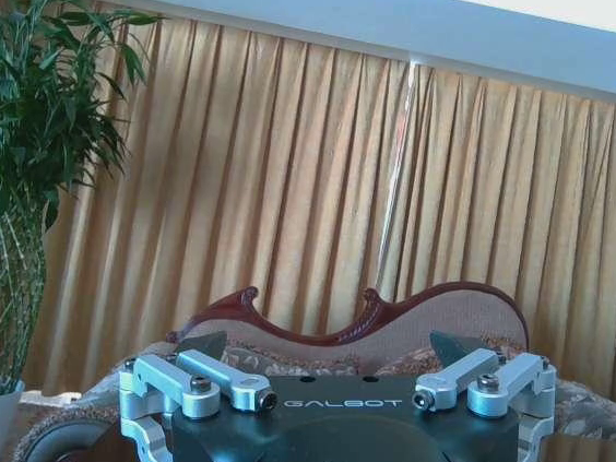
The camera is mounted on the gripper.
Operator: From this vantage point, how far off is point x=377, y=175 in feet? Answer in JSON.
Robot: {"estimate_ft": 8.5}
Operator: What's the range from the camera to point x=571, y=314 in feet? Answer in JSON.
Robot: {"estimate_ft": 8.8}
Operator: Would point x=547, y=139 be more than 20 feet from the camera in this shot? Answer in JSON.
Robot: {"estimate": false}
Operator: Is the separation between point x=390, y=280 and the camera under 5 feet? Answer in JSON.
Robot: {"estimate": false}
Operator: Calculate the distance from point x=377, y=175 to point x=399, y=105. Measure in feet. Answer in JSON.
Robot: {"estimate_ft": 1.5}
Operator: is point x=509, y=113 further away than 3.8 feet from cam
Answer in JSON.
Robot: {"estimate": true}
